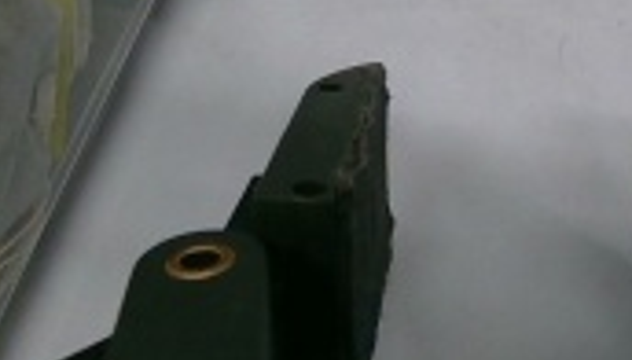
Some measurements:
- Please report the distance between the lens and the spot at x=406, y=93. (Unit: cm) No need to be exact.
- 13 cm
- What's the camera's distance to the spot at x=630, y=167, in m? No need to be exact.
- 0.12 m
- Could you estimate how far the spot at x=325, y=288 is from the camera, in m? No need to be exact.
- 0.07 m
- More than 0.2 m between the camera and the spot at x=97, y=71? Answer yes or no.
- no
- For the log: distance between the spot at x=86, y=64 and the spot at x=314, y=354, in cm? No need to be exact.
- 6 cm
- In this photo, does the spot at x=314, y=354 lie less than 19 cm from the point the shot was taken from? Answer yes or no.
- yes
